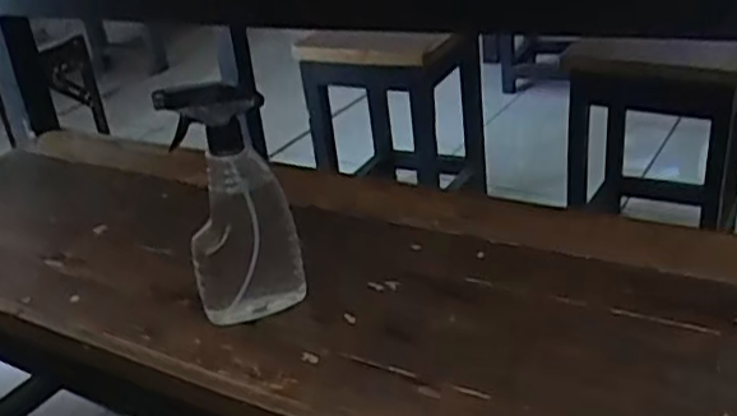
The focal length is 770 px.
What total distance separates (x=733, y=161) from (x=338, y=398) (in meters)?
1.056

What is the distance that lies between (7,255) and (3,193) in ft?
0.682

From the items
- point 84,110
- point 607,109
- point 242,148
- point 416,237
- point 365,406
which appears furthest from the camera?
point 84,110

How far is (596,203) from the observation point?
5.243 feet

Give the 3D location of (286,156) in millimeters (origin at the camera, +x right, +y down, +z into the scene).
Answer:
(-216, -135, 2006)

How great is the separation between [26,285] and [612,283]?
604 millimetres

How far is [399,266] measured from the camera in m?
0.760

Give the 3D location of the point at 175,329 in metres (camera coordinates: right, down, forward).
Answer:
(-0.180, 0.113, 0.712)

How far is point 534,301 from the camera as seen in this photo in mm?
680

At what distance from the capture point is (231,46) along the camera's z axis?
1.652 metres

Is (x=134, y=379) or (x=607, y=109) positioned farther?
(x=607, y=109)

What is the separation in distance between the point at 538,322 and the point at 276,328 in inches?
9.20

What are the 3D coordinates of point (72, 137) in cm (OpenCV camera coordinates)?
(-45.5, -10.9, 117.4)

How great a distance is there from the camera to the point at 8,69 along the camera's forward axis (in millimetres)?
1216

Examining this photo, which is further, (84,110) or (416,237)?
(84,110)

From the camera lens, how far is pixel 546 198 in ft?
6.416

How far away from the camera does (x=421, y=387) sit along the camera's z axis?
0.604 meters

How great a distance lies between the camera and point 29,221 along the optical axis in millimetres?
976

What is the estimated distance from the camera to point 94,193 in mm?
1026

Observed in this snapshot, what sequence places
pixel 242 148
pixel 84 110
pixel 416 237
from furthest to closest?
pixel 84 110
pixel 416 237
pixel 242 148

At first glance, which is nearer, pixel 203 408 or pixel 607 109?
pixel 203 408

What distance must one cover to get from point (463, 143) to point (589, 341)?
4.118 ft

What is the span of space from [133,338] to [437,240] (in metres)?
0.317
